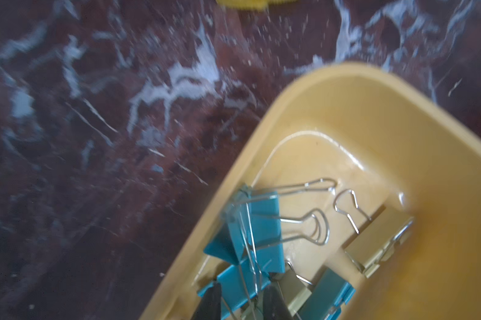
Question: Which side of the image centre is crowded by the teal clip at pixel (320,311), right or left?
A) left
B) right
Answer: B) right

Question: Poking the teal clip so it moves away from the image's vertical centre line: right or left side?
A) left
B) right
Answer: A) left

